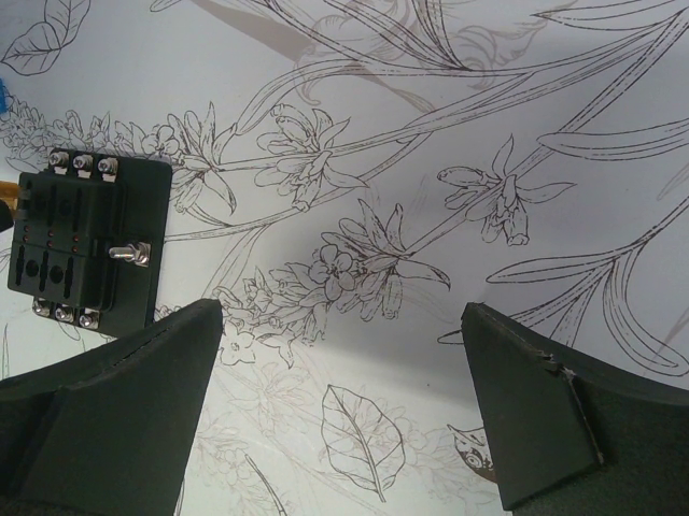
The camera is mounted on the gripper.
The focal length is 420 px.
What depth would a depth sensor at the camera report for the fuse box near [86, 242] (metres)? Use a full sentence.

From the viewpoint of this photo, the fuse box near [86, 242] is 0.185 metres away.

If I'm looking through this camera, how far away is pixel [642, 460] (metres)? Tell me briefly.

By my estimate, pixel [642, 460] is 0.064 metres from the camera.

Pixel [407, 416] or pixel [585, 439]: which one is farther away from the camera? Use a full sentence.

Of the two, pixel [407, 416] and pixel [585, 439], the farther is pixel [407, 416].

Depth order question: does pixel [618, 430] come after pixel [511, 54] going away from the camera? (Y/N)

N

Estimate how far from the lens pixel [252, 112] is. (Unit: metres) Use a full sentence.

The estimated depth of pixel [252, 112] from the camera is 0.183 metres.

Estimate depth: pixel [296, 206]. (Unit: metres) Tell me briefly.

Pixel [296, 206] appears at a camera distance of 0.178 metres.

